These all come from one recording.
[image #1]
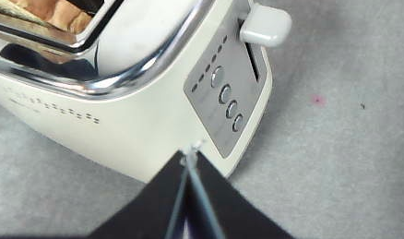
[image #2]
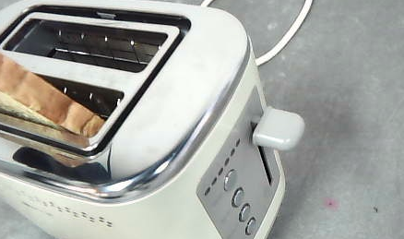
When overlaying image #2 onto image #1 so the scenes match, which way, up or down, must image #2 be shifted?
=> Up
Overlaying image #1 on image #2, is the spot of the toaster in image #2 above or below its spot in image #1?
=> Below
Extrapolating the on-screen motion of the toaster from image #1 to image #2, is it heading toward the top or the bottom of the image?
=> The bottom
